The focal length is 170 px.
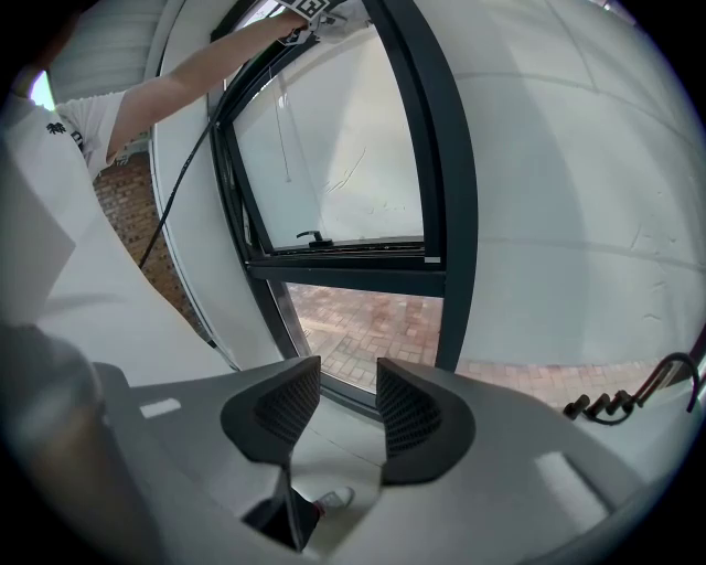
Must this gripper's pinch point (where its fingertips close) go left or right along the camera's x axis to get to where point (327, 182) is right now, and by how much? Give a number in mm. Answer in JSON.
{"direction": "left", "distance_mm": 66}

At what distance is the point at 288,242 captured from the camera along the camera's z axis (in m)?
0.719

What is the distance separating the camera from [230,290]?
2.275 feet

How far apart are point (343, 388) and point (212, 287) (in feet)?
2.850

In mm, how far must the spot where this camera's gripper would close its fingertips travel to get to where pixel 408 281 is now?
293

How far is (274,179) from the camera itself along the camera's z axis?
573 millimetres

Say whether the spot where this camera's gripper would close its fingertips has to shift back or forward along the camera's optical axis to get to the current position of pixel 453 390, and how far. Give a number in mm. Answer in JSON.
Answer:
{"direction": "back", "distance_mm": 52}

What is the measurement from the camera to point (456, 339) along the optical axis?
1.142 ft

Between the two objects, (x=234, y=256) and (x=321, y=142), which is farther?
(x=234, y=256)

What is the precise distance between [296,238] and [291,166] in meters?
0.288

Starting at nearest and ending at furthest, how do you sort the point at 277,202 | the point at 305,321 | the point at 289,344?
1. the point at 277,202
2. the point at 289,344
3. the point at 305,321

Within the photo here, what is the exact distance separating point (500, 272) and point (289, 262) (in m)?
0.615

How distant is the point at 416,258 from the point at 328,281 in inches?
10.35

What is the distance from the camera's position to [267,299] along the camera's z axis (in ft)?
2.778

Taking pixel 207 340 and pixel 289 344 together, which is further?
pixel 207 340

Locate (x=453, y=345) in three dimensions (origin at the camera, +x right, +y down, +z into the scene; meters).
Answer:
(0.259, 0.170, 0.360)

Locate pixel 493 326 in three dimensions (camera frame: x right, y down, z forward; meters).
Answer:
(0.408, 0.137, 0.378)

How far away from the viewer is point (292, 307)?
38.89 inches

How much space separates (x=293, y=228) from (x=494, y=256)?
0.681 meters

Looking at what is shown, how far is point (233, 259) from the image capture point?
2.296ft

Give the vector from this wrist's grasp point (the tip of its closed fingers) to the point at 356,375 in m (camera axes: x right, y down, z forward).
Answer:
(0.060, 0.727, 1.106)

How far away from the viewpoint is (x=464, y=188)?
0.221 metres

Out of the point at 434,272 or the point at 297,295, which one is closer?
the point at 434,272

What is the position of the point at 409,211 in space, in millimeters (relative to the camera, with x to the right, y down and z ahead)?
(158, -177, 411)

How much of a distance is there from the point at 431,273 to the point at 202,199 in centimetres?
90.6

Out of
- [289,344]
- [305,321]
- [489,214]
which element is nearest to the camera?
[489,214]

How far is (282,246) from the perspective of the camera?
753 millimetres
